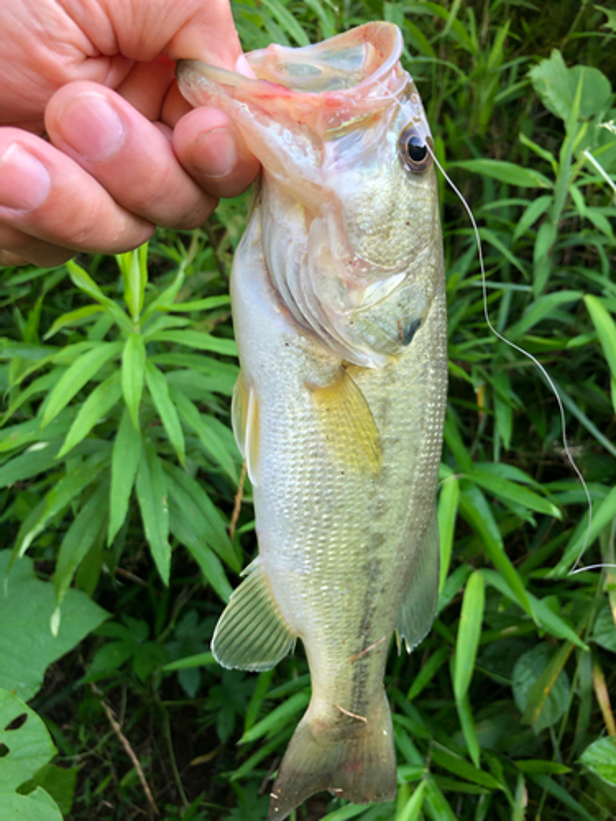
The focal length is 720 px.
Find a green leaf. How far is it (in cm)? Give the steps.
Pixel: (155, 508)
Endpoints: (147, 444), (165, 583)
Span in the image = sqrt((165 - 147)**2 + (583 - 444)**2) = 140 px
True span ~ 5.5 cm
Depth = focal length * true span / span in the image = 720 * 5.5 / 140 = 28.3 cm
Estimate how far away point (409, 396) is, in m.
0.22
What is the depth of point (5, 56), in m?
0.20
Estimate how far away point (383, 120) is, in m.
0.20
